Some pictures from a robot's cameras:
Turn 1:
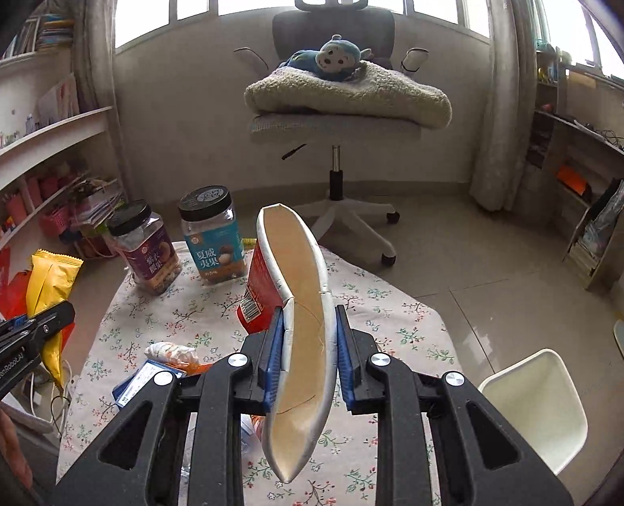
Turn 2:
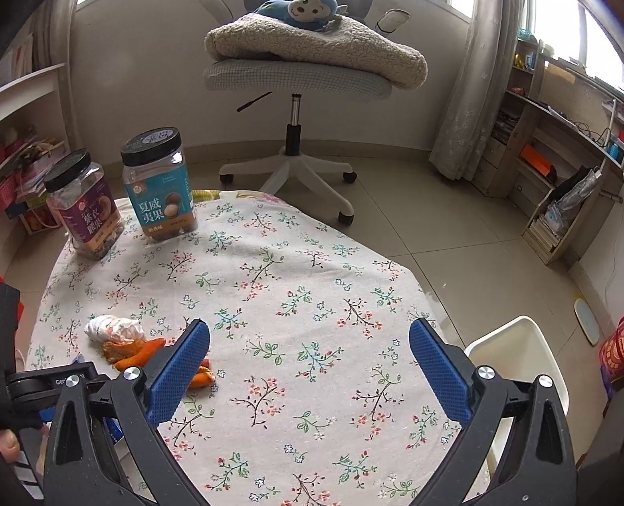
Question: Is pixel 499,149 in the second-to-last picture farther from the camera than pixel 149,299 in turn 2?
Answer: yes

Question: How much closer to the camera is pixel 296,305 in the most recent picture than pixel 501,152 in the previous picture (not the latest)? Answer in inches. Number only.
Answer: 24.6

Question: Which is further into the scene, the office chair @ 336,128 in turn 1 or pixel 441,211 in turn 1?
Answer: pixel 441,211 in turn 1

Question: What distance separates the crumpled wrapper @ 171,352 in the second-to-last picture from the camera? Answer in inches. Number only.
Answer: 11.2

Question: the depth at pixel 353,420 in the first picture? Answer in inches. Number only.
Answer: 9.5

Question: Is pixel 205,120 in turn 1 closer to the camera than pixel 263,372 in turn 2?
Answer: no

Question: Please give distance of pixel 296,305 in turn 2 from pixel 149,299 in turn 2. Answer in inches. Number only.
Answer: 7.8

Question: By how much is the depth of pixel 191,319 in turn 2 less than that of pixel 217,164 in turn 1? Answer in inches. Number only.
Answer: 35.6

